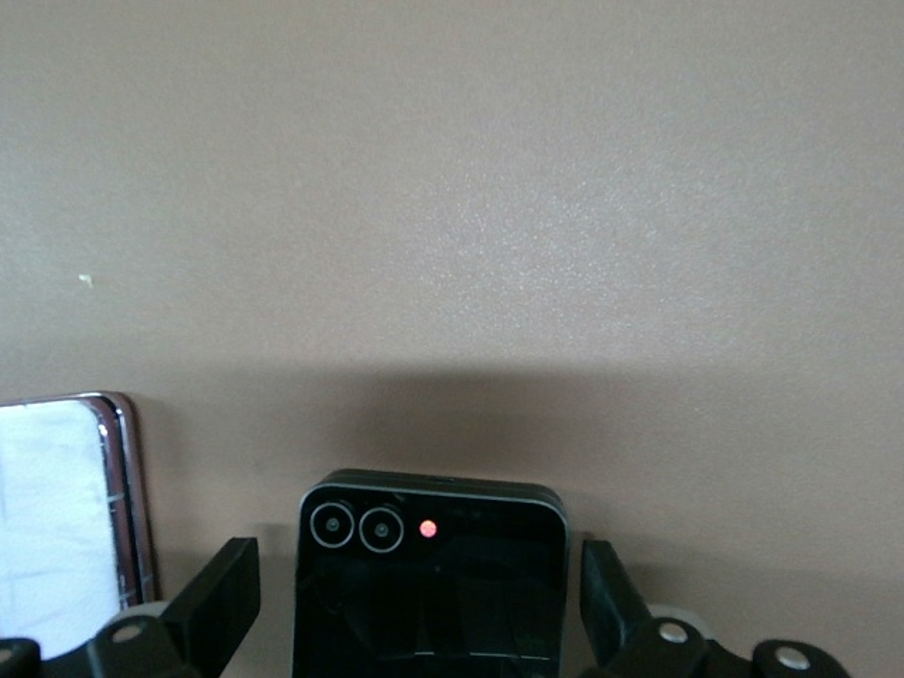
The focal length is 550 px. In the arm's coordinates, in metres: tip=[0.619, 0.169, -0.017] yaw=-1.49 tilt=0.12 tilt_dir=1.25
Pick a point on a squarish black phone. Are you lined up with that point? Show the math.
Squarish black phone: pixel (431, 579)
Where the gripper would land: (422, 552)
Offset right in the image ≈ 0.006 m
Offset up in the image ≈ 0.003 m
Image right, in the arm's axes = (cos(yaw), sin(yaw)) = (cos(-1.49), sin(-1.49)) = (0.081, -0.997)
Image up, in the arm's axes = (-sin(yaw), cos(yaw)) = (0.997, 0.081)
Move = offset right × image right + offset up × image up = 0.006 × (0.081, -0.997) + 0.003 × (0.997, 0.081) = (0.003, -0.006) m
New position = tip + move = (0.619, 0.169) + (0.003, -0.006) = (0.622, 0.163) m
Length of the move = √(0.003² + (-0.006)²) = 0.007 m
Lined up (within 0.02 m)? 0.007 < 0.02, so yes
